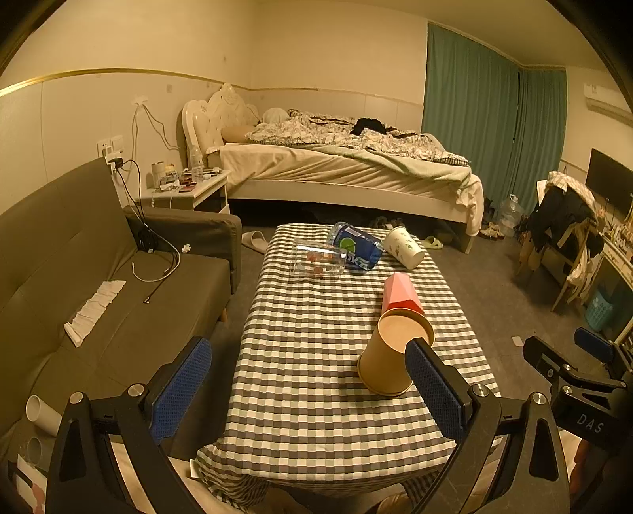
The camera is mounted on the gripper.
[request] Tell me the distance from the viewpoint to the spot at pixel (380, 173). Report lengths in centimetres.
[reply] 139 cm
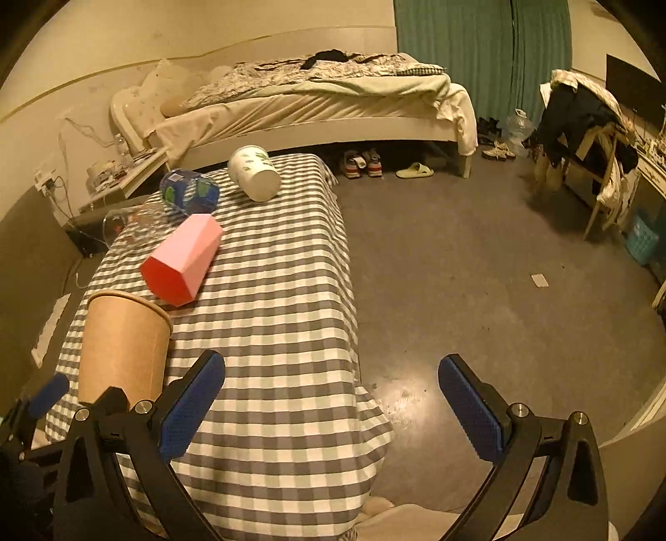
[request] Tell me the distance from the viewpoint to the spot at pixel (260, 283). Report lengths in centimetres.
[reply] 25 cm
